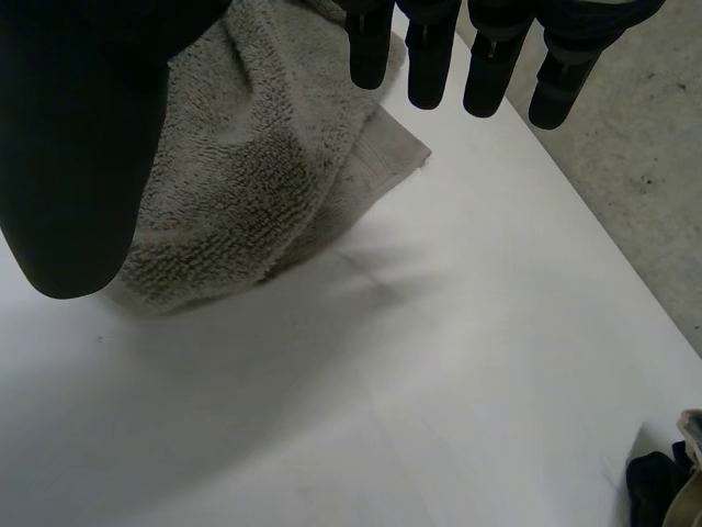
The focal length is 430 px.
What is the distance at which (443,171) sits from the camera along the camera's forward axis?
0.377 m

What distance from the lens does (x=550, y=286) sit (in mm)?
383

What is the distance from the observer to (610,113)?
58.8 cm

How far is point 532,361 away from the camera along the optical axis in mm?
298

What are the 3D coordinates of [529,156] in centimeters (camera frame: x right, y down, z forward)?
(24.1, -13.7, 57.1)

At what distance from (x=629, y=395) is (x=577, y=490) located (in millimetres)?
148

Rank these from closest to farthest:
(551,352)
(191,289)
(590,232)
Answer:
(191,289), (551,352), (590,232)

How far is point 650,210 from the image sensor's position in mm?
567

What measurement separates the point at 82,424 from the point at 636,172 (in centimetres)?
66.6

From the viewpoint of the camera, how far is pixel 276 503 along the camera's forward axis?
153 mm

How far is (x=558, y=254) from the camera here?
1.440 feet

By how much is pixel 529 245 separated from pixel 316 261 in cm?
25.6

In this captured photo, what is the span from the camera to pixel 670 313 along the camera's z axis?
564mm

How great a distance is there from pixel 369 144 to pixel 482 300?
140 millimetres

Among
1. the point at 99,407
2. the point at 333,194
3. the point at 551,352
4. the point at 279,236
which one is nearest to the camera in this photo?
the point at 99,407

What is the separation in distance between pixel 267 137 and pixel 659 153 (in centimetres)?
55.0

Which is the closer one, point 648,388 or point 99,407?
point 99,407

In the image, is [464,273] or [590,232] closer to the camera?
[464,273]

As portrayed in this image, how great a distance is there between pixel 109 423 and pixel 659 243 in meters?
0.653

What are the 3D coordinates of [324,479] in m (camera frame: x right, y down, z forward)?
(-0.009, 0.085, 0.167)

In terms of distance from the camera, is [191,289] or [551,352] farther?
[551,352]

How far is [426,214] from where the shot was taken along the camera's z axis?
320mm

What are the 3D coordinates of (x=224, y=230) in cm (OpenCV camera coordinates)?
(-5.7, -1.4, 20.0)
